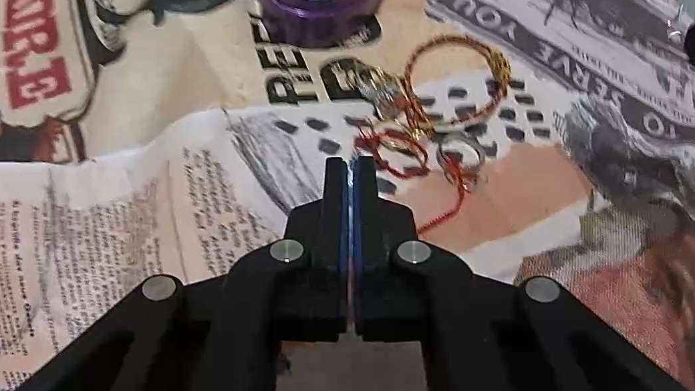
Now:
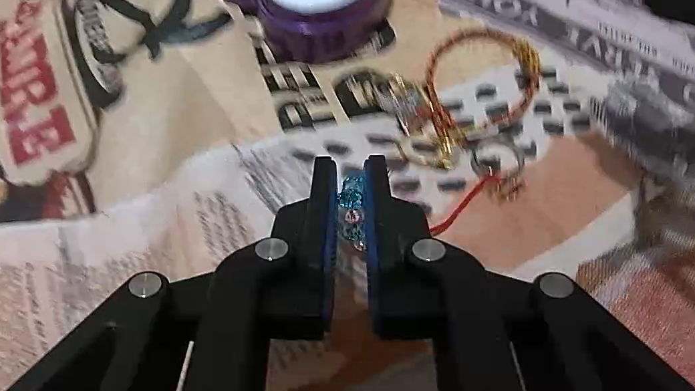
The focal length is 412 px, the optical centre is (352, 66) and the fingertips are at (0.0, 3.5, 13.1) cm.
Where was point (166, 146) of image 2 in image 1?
[160, 105]
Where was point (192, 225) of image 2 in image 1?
[178, 178]
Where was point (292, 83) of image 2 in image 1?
[282, 62]
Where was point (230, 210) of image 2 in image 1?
[214, 166]
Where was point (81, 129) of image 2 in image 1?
[78, 81]
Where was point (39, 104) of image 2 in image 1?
[41, 53]
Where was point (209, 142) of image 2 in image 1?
[201, 105]
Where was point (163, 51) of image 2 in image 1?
[166, 18]
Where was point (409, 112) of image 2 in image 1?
[386, 101]
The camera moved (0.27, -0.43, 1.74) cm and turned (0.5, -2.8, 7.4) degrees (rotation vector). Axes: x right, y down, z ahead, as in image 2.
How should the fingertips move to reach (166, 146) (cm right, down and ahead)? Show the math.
Match in image 1: (160, 105)
Lens distortion: large, but it mostly cancels out here
Corrected for the turn = (160, 105) rotated by (-0.5, 2.8, -7.4) degrees = (190, 130)
Disparity in x = 190 - 166 = 24 px
Pixels from centre = 190 - 352 = -162 px
Depth = (focal length * move right - pixels from centre * move ahead) / disparity = (412 * 0.27 - (-162) * 1.74) / 24 = (111.24 - (-281.88)) / 24 = 393.12 / 24 = 16.4 cm
Right of the camera ~ -8.1 cm
Down from the camera ~ 3.5 cm
Offset = (right, down, depth) - fingertips = (-8.1, 3.5, 16.4) - (0.0, 3.5, 13.1) = (-8.1, 0.0, 3.3) cm
Between the fingers? no
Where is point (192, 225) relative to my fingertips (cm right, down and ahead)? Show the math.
Match in image 1: (178, 178)
Lens distortion: too large to triangulate
Estimated depth ~ 13.1 cm
Right of the camera ~ -5.7 cm
Down from the camera ~ 5.7 cm
Offset = (right, down, depth) - fingertips = (-5.7, 5.7, 13.1) - (0.0, 3.5, 13.1) = (-5.7, 2.2, 0.0) cm
Between the fingers? no
